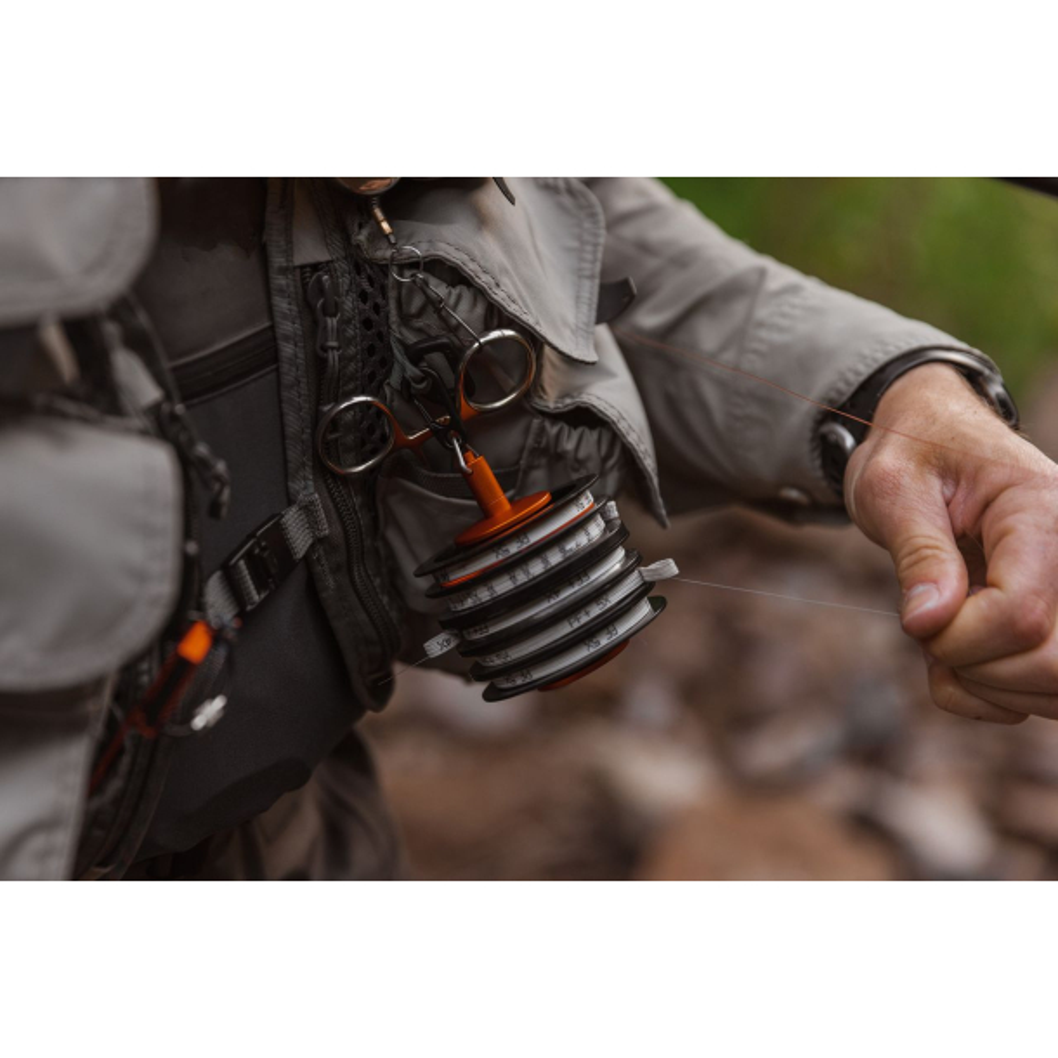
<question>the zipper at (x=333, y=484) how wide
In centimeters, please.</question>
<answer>0.9 centimetres</answer>
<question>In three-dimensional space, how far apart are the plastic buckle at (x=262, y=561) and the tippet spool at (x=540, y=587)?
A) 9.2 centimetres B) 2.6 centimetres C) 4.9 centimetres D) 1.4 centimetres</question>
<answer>A)</answer>
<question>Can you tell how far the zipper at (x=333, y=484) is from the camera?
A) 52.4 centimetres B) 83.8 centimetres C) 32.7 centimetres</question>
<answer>A)</answer>
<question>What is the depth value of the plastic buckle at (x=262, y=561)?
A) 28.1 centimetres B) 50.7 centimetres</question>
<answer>B)</answer>
